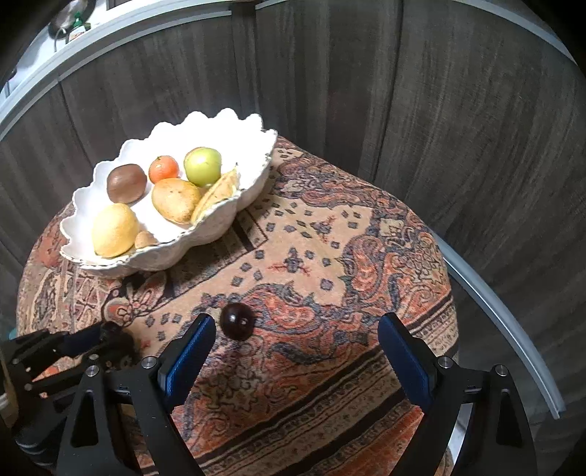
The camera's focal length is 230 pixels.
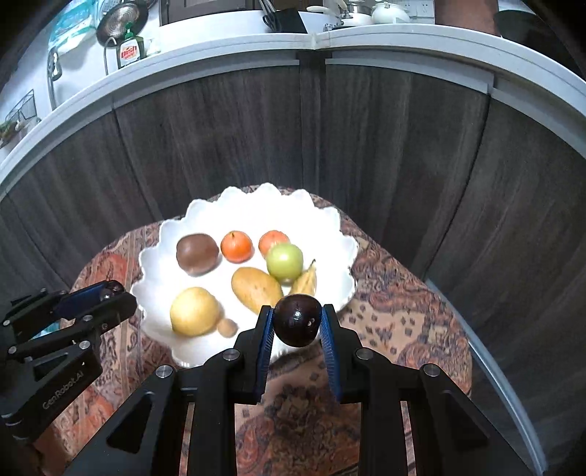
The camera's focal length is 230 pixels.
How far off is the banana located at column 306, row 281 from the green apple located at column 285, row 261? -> Around 34mm
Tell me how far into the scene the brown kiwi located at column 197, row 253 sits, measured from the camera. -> Around 288mm
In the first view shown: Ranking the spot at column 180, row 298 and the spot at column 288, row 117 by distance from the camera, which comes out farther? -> The spot at column 288, row 117
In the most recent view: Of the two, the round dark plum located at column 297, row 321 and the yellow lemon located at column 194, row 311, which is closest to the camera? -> The round dark plum
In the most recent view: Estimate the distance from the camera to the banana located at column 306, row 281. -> Around 263mm
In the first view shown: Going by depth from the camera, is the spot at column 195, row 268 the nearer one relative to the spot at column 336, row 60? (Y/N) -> Y
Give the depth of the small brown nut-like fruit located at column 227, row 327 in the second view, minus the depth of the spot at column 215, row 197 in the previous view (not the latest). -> 34mm
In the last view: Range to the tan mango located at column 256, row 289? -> Around 253mm
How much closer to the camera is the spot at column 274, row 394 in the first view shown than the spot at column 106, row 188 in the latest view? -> 221mm
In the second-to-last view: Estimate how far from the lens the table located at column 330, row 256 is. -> Around 201mm
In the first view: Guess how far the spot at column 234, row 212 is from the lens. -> Around 177mm
